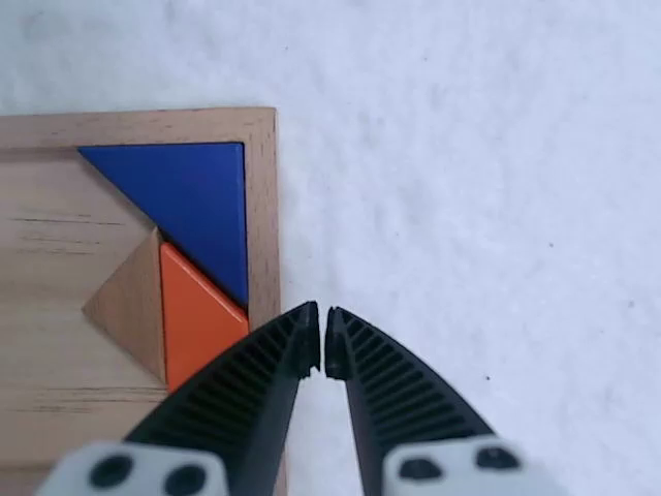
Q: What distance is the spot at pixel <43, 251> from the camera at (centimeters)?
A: 14.6
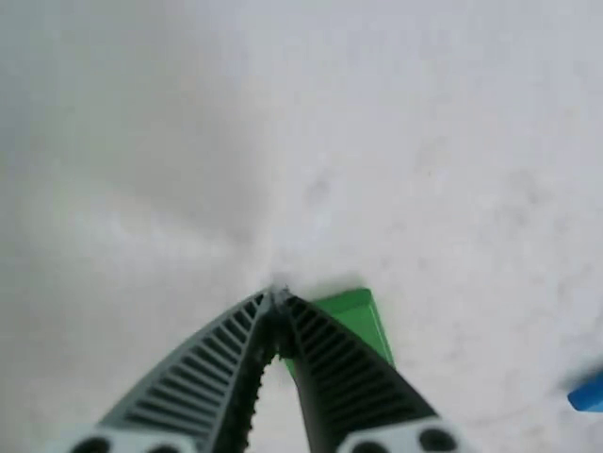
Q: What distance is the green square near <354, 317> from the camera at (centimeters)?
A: 14.2
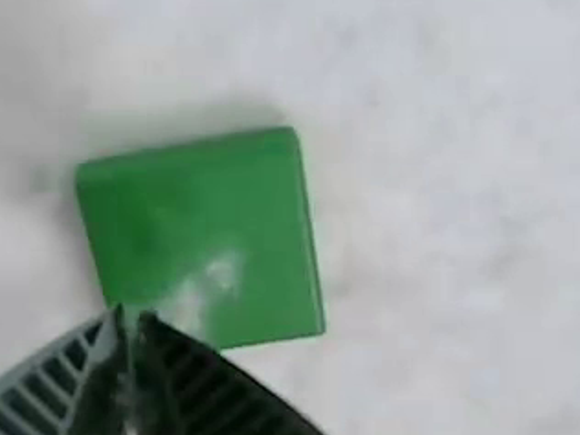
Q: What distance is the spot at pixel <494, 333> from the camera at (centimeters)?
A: 15.7
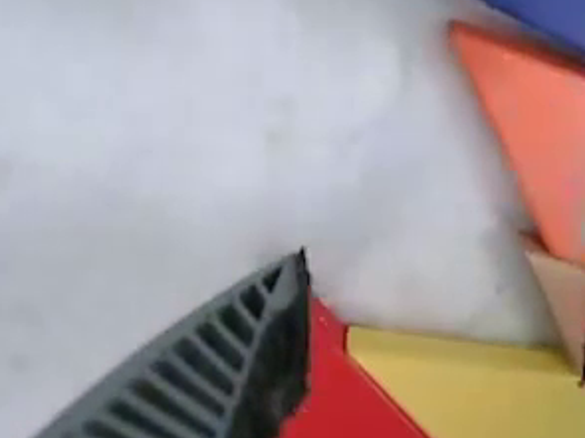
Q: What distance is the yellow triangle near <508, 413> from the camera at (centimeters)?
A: 19.0
